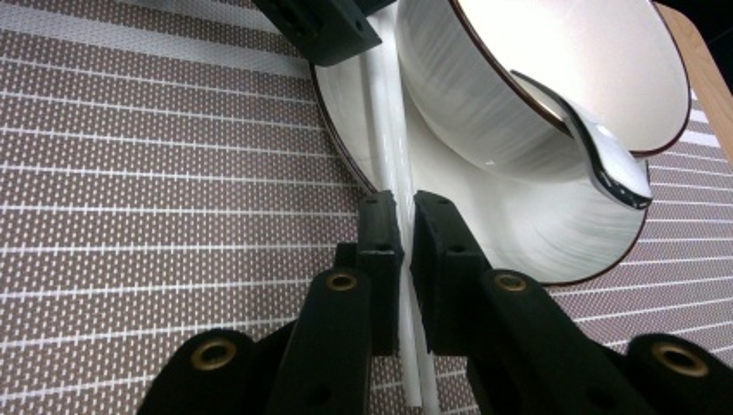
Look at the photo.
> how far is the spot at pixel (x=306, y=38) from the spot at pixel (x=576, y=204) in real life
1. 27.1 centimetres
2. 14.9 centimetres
2.
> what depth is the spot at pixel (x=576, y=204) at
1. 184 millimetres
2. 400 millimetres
1.
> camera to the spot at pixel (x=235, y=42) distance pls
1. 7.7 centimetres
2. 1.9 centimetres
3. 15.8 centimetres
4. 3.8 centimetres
3.
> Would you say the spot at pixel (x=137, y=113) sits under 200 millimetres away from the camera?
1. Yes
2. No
1.
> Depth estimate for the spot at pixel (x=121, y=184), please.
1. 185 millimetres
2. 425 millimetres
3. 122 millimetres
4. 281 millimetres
3.
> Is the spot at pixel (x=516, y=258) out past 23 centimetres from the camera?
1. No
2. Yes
1.
